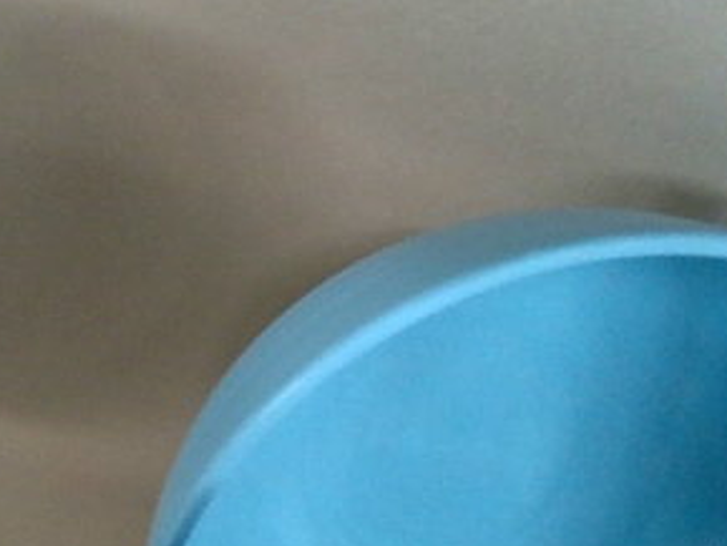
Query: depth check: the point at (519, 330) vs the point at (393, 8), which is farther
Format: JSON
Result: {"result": "point at (393, 8)"}
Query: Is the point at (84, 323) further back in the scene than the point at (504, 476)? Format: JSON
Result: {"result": true}
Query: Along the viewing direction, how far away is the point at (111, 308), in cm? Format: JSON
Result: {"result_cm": 31.3}
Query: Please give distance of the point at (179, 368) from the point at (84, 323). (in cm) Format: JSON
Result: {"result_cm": 3.6}
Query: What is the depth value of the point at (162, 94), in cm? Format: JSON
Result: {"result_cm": 28.8}
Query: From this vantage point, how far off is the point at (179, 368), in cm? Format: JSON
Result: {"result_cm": 32.7}
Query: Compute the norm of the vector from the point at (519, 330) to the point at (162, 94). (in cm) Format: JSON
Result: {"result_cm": 14.8}
